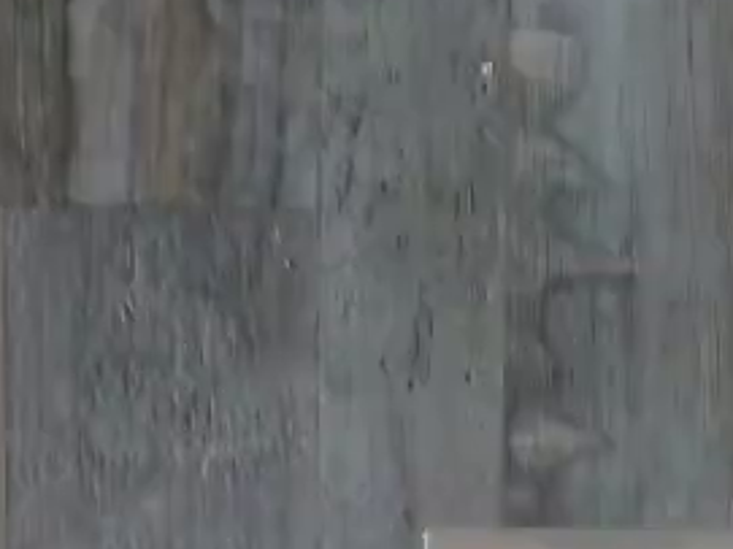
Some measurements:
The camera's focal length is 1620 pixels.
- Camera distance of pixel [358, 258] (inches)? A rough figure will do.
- Close to 18 inches.
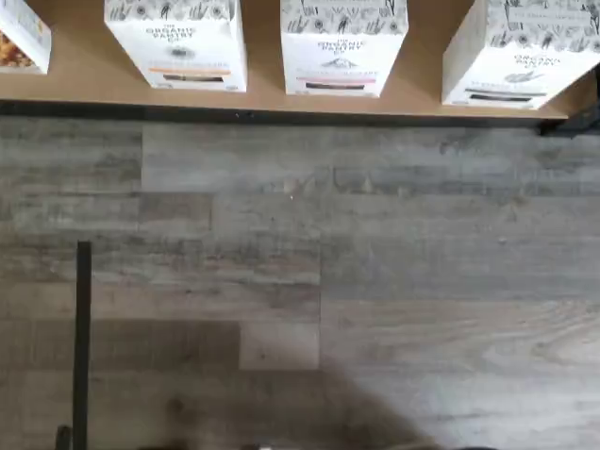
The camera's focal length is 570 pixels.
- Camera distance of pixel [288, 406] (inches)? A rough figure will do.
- Close to 29 inches.
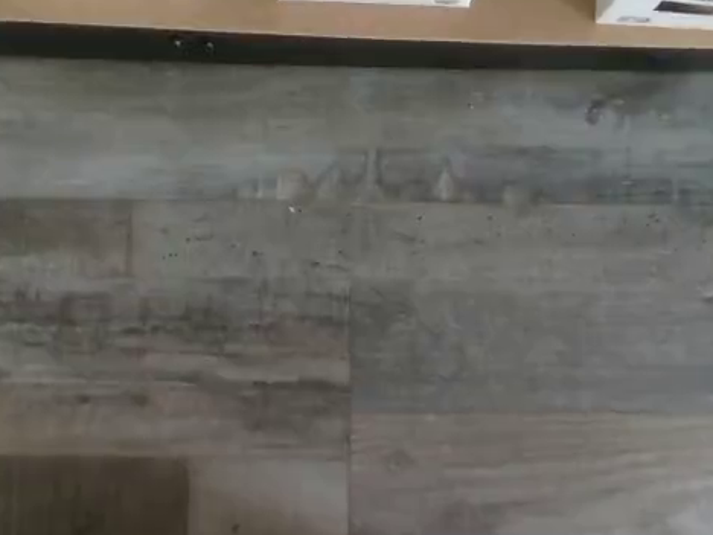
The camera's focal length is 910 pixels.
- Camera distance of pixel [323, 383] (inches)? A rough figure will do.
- Close to 25 inches.
